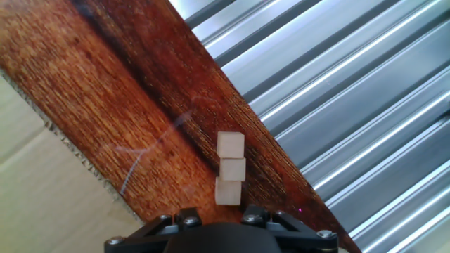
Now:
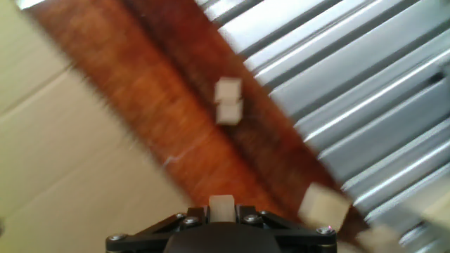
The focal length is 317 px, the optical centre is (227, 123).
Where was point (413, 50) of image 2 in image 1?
[423, 89]
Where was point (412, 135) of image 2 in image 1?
[420, 178]
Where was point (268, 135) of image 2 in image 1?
[273, 187]
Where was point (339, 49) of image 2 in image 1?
[347, 90]
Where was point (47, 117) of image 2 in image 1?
[21, 185]
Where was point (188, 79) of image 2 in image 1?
[184, 131]
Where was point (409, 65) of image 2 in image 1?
[418, 105]
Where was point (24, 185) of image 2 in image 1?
out of view
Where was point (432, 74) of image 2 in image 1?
[443, 112]
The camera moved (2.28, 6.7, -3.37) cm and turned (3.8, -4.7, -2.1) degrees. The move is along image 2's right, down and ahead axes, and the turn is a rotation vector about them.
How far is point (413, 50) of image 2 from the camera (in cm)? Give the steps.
Same point in image 1: (423, 89)
Lens distortion: small
With the camera's turn undone = (423, 89) rotated by (-3.8, 4.7, 2.1) degrees = (461, 117)
Shift in y = 117 - 50 = 67 px
Pixels from centre = 117 - 123 = -6 px
Depth = (focal length · move down - pixels from centre · move ahead) / shift = (317 · 6.7 - (-6) · (-3.37)) / 67 = (2123.9 - 20.22) / 67 = 2103.68 / 67 = 31.4 cm
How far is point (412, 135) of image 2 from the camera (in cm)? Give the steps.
Same point in image 1: (420, 178)
Lens distortion: small
With the camera's turn undone = (420, 178) rotated by (-3.8, 4.7, 2.1) degrees = (458, 212)
Shift in y = 212 - 135 = 77 px
Pixels from centre = 212 - 123 = 89 px
Depth = (focal length · move down - pixels from centre · move ahead) / shift = (317 · 6.7 - 89 · (-3.37)) / 77 = (2123.9 - (-299.93)) / 77 = 2423.83 / 77 = 31.5 cm
